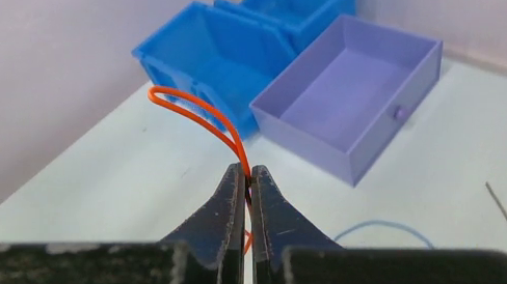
Q: Does the purple box at x=345, y=96 have to shift right or left so it's in the horizontal middle of the photo?
A: left
Q: Does the purple box at x=345, y=96 have a width larger than 10 in?
A: no
